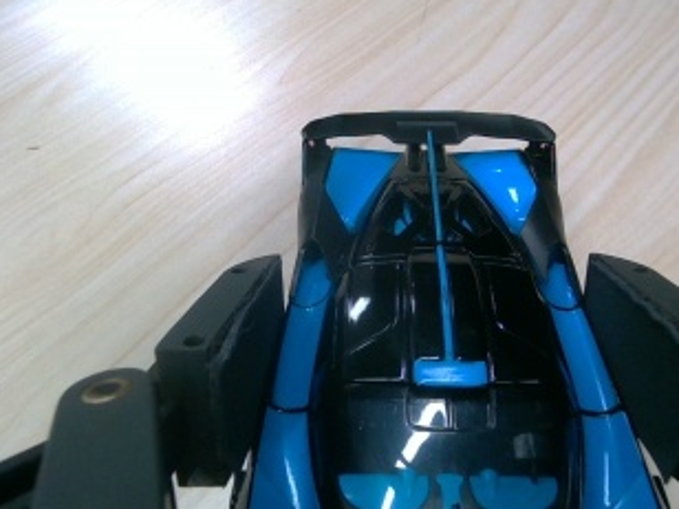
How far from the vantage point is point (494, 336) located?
0.256 feet

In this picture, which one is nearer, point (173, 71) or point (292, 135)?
point (292, 135)

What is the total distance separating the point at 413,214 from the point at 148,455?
5.9 centimetres

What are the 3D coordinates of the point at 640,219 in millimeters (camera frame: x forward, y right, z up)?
(153, 102, 12)

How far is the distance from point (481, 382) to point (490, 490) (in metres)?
0.016

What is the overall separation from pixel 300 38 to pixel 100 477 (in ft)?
0.676

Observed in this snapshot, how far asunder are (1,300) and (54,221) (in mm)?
31

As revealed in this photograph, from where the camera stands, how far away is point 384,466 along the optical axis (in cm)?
7.2

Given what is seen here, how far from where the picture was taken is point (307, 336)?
0.086m

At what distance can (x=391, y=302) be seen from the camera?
3.26 inches

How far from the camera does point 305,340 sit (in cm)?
8.5

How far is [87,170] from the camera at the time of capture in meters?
0.190

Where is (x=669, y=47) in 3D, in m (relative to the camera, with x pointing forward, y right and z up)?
(0.193, 0.143, 0.090)

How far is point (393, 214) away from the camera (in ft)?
0.303

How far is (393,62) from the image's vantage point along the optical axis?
0.204 m

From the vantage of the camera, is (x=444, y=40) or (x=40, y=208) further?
(x=444, y=40)

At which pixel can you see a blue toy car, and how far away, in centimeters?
(439,355), 7.7 centimeters

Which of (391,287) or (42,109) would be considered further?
(42,109)
